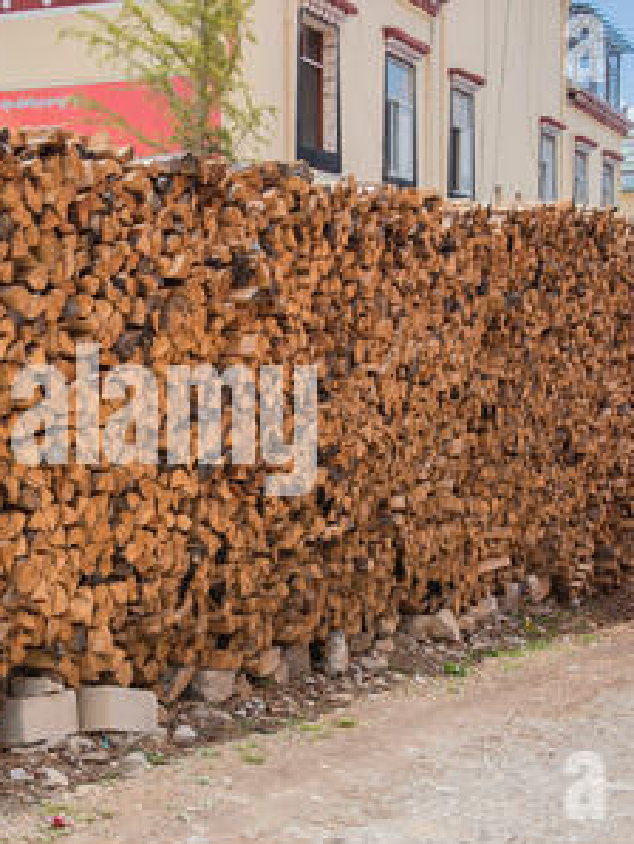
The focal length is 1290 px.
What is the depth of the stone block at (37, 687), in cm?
541.8
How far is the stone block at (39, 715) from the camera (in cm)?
537.1
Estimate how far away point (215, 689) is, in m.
6.363
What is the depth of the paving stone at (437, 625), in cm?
805.5
